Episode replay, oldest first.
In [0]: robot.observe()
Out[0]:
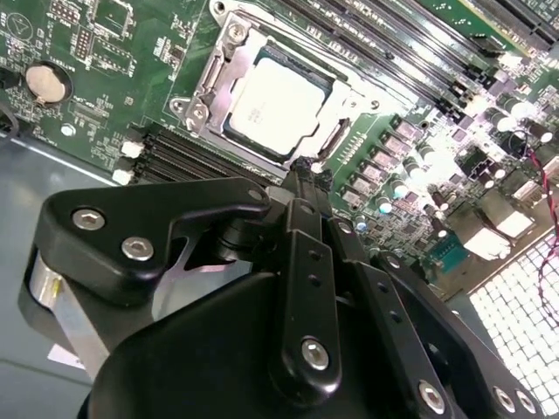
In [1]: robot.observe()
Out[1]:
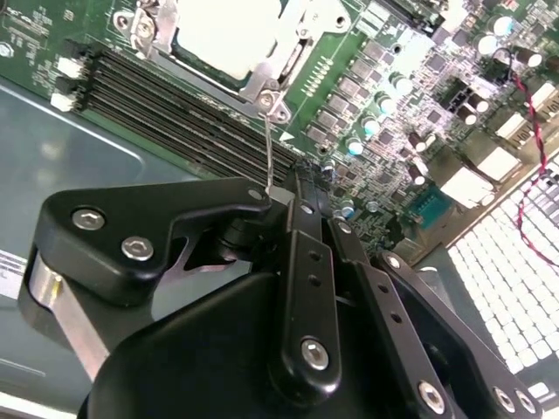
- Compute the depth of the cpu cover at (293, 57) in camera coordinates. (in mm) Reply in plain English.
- The camera is 174 mm from the cpu cover at (293, 57).
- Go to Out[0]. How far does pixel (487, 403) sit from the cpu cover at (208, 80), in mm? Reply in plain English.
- Close to 172 mm.
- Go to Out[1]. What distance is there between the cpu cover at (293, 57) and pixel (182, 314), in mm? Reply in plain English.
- My estimate is 147 mm.
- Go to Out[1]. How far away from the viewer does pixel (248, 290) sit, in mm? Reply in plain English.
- Around 80 mm.
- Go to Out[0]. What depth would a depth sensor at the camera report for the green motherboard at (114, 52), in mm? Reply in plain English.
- 179 mm.
